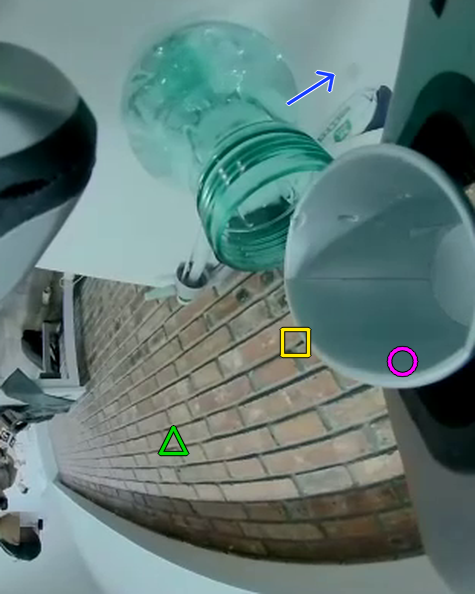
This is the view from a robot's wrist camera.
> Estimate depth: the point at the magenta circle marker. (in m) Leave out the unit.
0.059
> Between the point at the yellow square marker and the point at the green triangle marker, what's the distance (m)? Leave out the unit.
0.513
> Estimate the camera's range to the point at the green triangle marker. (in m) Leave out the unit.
0.637
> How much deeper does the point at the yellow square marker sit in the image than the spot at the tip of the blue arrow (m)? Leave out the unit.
0.203
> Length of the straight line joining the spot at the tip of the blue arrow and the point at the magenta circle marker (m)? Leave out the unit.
0.344
